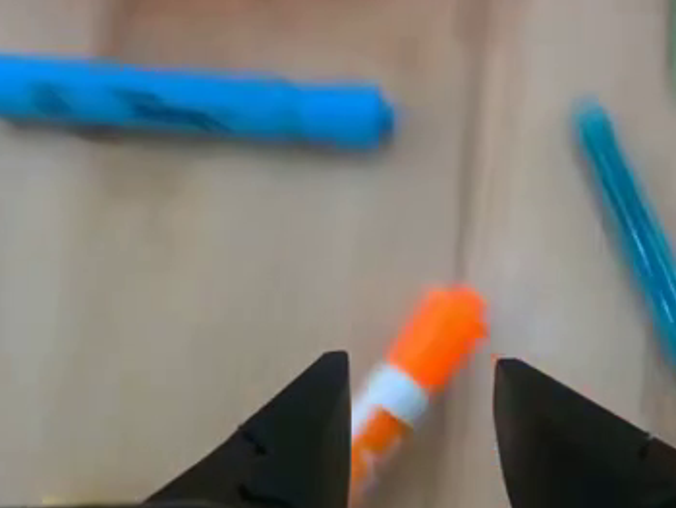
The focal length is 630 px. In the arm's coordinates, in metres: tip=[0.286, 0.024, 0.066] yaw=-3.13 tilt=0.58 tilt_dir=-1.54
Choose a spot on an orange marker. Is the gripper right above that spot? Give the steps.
Orange marker: pixel (406, 385)
Spot straight below the gripper: (416, 394)
Gap right in the picture ≈ -0.003 m
Gap up in the picture ≈ 0.003 m
Picture right, in the arm's axes = (cos(yaw), sin(yaw)) = (cos(-3.13), sin(-3.13)) = (-1.000, -0.012)
Picture up, in the arm's axes = (-sin(yaw), cos(yaw)) = (0.012, -1.000)
Move = gap right × picture right + gap up × picture up = -0.003 × (-1.000, -0.012) + 0.003 × (0.012, -1.000) = (0.003, -0.003) m
New position = tip + move = (0.286, 0.024) + (0.003, -0.003) = (0.289, 0.021) m
Length of the move = √(0.003² + (-0.003)²) = 0.004 m
Lined up (within 0.02 m)? 0.004 < 0.02, so yes
